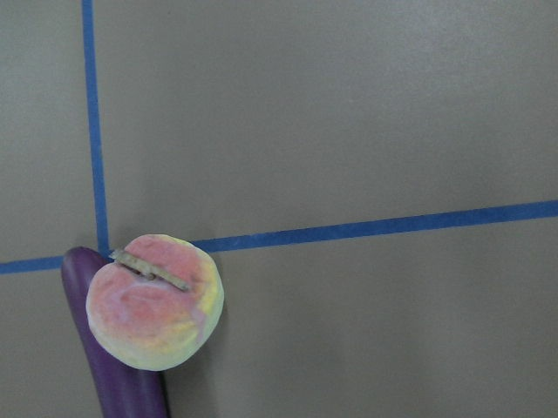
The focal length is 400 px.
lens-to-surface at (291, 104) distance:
0.292 metres.
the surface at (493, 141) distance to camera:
0.259 metres.
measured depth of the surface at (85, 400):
0.312 metres.
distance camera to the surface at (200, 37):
0.313 metres.
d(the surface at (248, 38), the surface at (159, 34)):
0.075 metres.
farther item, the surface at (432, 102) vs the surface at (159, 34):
The surface at (159, 34).
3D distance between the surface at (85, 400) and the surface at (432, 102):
0.339 metres.
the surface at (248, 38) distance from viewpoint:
0.304 metres.
